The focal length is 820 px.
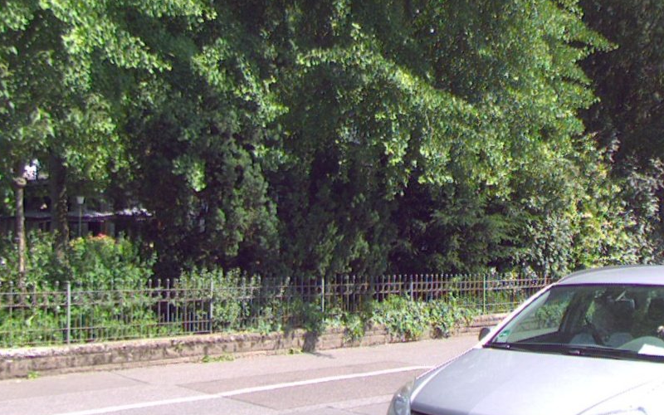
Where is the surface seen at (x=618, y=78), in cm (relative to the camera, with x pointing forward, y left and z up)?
(2122, -713, 308)

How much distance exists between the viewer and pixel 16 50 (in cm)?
951

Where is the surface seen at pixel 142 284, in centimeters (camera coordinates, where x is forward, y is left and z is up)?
(1072, 251, -97)

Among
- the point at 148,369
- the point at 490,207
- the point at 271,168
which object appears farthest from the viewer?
the point at 490,207

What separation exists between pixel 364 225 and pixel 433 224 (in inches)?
113

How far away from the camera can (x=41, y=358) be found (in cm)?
871

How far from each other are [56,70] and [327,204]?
425 cm

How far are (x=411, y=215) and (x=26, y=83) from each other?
27.9ft

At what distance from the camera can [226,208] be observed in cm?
1104

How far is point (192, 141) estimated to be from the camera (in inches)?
437

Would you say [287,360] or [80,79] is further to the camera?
[287,360]

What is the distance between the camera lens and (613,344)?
5.92 meters

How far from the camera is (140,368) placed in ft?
30.9

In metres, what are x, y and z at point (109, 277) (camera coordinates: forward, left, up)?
(10.28, 2.84, -0.86)

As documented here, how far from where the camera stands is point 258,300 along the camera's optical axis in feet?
36.6

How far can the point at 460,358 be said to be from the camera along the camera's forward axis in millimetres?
5297

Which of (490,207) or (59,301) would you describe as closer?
(59,301)

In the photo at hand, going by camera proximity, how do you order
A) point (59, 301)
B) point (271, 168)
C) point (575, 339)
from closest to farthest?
1. point (575, 339)
2. point (59, 301)
3. point (271, 168)

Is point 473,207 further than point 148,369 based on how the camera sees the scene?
Yes

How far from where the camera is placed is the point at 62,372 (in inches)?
349

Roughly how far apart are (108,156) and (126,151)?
1.66 feet

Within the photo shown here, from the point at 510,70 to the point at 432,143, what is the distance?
7.89ft

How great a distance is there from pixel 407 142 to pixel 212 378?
397cm
